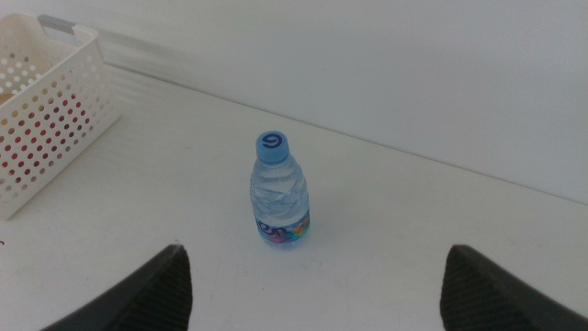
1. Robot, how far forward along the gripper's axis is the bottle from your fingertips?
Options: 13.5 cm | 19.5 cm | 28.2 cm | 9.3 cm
28.2 cm
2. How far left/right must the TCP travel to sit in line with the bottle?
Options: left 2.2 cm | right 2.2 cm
left 2.2 cm
